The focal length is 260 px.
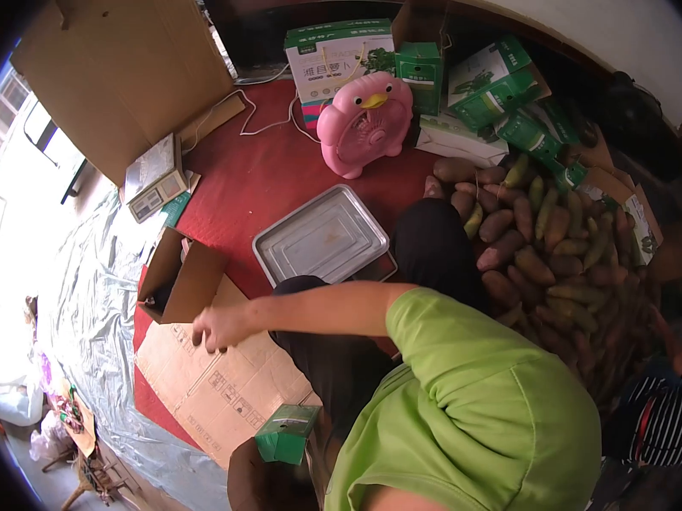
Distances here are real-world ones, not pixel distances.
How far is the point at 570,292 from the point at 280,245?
916 mm

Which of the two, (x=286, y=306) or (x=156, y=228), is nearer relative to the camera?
(x=286, y=306)

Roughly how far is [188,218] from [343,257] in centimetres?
66.3

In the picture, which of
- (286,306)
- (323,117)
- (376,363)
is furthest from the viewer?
(323,117)

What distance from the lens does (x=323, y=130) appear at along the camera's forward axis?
661 millimetres

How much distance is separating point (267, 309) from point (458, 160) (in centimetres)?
81.9

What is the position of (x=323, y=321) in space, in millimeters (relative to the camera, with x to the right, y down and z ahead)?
(-21, 77, 299)

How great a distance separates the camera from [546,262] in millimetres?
706

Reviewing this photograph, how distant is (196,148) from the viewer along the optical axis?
3.278 feet

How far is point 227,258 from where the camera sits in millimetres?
857

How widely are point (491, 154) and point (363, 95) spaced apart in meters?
0.531

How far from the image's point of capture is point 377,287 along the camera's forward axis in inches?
11.76

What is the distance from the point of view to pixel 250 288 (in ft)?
2.765

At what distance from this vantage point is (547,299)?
0.612m

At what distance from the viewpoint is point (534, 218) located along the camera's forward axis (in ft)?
2.352

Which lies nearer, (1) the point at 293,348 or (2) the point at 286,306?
(2) the point at 286,306

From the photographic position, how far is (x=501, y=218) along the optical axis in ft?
2.425

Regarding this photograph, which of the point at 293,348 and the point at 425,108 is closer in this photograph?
the point at 293,348

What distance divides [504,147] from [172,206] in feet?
4.390

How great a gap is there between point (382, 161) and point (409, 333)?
2.669 feet

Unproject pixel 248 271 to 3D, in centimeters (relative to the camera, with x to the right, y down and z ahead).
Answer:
(-31.4, 5.5, 84.9)

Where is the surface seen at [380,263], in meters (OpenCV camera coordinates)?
(0.112, 0.024, 0.739)

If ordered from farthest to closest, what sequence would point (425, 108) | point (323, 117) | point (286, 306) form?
point (425, 108) → point (323, 117) → point (286, 306)
